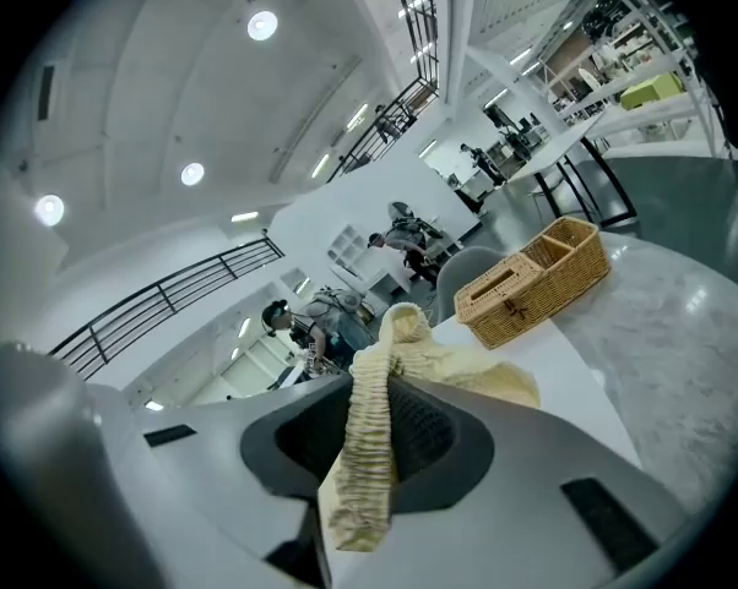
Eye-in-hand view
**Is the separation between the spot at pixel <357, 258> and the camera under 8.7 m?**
yes

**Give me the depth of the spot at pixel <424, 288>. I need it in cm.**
It's about 298.9 cm away.

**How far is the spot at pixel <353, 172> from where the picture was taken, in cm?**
Maybe 331.6 cm.

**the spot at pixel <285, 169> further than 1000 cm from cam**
no

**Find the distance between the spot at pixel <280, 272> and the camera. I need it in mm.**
The spot at pixel <280, 272> sits about 4354 mm away.

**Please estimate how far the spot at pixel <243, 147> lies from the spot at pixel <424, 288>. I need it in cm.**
About 619.4 cm apart.

